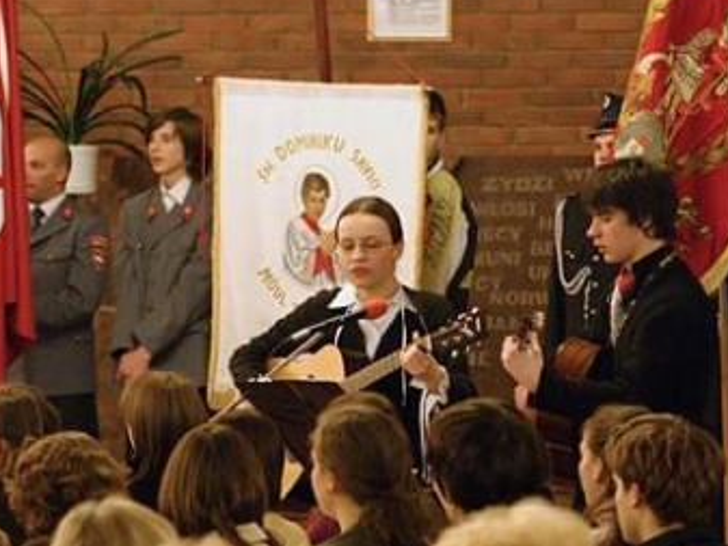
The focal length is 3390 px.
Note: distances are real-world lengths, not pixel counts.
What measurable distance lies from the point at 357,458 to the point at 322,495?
0.14 meters

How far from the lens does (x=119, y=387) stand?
1360 cm

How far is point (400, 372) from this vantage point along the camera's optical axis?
9.46 metres

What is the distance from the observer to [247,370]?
32.2 ft

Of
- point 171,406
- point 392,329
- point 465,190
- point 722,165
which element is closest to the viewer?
point 171,406

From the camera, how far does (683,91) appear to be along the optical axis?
38.6 feet

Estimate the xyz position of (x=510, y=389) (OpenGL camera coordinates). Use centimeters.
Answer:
(59, -47, -1363)

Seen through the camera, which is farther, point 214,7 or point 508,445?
point 214,7

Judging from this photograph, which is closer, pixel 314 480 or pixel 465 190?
pixel 314 480

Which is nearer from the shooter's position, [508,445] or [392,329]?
[508,445]

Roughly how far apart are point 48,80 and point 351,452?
7372mm

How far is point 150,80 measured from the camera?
1386 cm

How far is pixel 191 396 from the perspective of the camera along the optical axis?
26.1ft

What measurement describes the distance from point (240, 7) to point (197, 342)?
1.91 m

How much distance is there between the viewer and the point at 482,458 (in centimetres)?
649

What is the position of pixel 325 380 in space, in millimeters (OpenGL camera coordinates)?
(-105, -291, -9155)

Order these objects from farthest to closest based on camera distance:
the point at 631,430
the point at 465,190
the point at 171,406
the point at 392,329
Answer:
the point at 465,190, the point at 392,329, the point at 171,406, the point at 631,430

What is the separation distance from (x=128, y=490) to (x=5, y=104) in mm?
4646

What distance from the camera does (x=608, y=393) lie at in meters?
8.81

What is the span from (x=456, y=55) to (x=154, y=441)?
19.9 feet

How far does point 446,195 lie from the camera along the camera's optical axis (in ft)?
39.7

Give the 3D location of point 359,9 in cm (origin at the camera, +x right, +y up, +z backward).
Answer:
(-2, 108, -1388)

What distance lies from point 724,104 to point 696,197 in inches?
14.2
